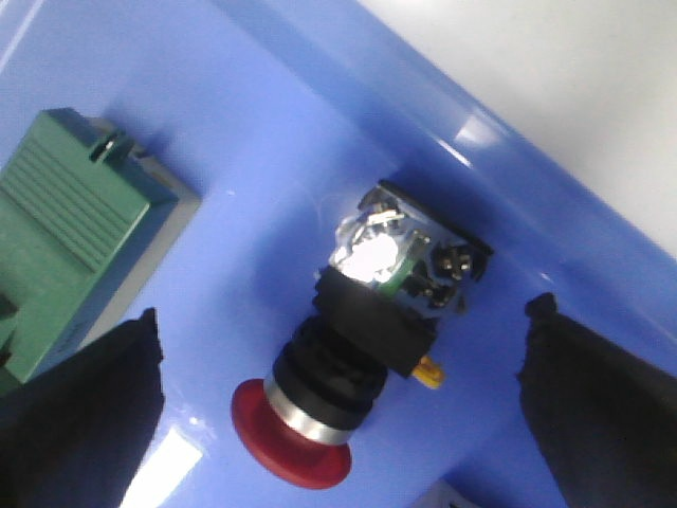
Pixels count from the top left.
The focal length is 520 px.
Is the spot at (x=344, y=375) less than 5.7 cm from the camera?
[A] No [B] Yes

[A] No

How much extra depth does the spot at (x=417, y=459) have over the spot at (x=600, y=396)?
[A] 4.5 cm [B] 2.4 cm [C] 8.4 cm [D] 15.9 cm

[C] 8.4 cm

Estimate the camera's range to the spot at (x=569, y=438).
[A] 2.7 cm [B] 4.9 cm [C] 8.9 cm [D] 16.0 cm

[C] 8.9 cm

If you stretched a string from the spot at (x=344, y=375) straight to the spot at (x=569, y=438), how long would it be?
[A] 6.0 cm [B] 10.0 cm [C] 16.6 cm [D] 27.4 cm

[A] 6.0 cm

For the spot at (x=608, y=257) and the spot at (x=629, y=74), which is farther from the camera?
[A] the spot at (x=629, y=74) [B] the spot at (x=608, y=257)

[A] the spot at (x=629, y=74)

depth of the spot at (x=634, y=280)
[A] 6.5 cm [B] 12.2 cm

[B] 12.2 cm

